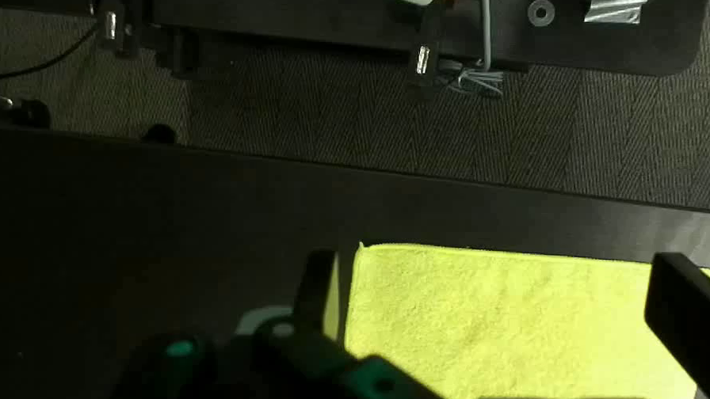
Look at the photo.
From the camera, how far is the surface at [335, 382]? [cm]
9.2 cm
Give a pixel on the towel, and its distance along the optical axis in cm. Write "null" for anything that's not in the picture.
[521, 325], 52.2 cm
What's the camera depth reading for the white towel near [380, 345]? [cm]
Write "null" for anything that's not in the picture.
null
